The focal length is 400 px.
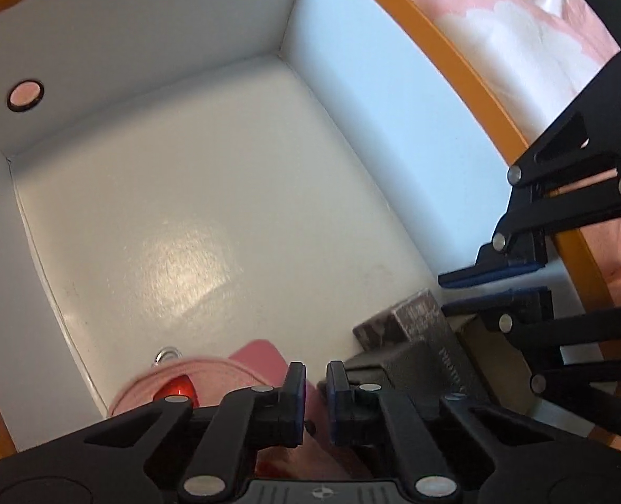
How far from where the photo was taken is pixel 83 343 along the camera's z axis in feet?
0.581

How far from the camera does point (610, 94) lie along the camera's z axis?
10.0 cm

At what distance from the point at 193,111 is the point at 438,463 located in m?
0.238

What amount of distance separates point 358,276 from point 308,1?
0.177 meters

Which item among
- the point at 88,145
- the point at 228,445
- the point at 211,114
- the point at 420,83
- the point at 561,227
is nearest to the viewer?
the point at 228,445

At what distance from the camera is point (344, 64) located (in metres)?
0.223

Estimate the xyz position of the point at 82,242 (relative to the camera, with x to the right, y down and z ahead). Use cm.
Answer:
(-12.6, -0.7, 19.3)

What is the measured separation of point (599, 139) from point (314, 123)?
18.5 cm

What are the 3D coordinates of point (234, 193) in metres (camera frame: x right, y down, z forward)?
(-0.044, -0.034, 0.227)

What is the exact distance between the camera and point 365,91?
0.221 m

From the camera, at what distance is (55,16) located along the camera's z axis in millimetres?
133

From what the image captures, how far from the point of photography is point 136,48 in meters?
0.189

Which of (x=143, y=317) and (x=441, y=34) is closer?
(x=441, y=34)

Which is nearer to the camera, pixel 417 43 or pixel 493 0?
pixel 417 43

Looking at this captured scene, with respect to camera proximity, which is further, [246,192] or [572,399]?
[246,192]

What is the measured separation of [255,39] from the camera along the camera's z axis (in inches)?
9.51

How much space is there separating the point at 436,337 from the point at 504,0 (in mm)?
251

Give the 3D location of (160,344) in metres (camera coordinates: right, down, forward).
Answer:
(-0.077, 0.047, 0.189)

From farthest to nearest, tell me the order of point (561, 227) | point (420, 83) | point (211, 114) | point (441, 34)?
point (211, 114)
point (420, 83)
point (441, 34)
point (561, 227)

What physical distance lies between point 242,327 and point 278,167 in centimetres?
10.0

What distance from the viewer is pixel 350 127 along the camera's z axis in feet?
0.817

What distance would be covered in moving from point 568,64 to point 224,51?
23.7cm

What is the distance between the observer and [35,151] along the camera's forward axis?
0.196 m
